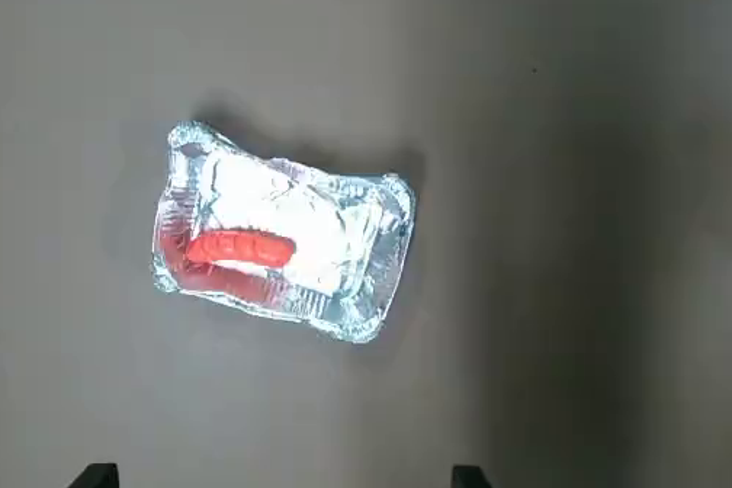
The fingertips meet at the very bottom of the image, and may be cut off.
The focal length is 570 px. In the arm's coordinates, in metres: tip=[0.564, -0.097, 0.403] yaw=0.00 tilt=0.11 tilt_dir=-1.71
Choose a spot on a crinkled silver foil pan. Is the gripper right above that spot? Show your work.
Crinkled silver foil pan: at (346, 233)
Going straight down, the gripper lands at: (323, 250)
Error right in the image ~ 0.021 m
Error up in the image ~ 0.018 m
Image right, in the arm's axes = (cos(yaw), sin(yaw)) = (cos(0.00), sin(0.00)) = (1.000, 0.000)
Image up, in the arm's axes = (-sin(yaw), cos(yaw)) = (0.000, 1.000)
Move = error right * image right + error up * image up = 0.021 * (1.000, 0.000) + 0.018 * (0.000, 1.000) = (0.021, 0.018) m
Target = tip + move = (0.564, -0.097) + (0.021, 0.018) = (0.585, -0.079) m
Distance to move = sqrt(0.021**2 + 0.018**2) = 0.028 m
Lined up (within 0.02 m)? 0.028 >= 0.02, so no
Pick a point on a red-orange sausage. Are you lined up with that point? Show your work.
Red-orange sausage: at (227, 249)
Going straight down, the gripper lands at: (323, 250)
Error right in the image ~ -0.091 m
Error up in the image ~ 0.002 m
Image right, in the arm's axes = (cos(yaw), sin(yaw)) = (cos(0.00), sin(0.00)) = (1.000, 0.000)
Image up, in the arm's axes = (-sin(yaw), cos(yaw)) = (0.000, 1.000)
Move = error right * image right + error up * image up = -0.091 * (1.000, 0.000) + 0.002 * (0.000, 1.000) = (-0.091, 0.002) m
Target = tip + move = (0.564, -0.097) + (-0.091, 0.002) = (0.473, -0.095) m
Distance to move = sqrt((-0.091)**2 + 0.002**2) = 0.091 m
Lined up (within 0.02 m)? 0.091 >= 0.02, so no
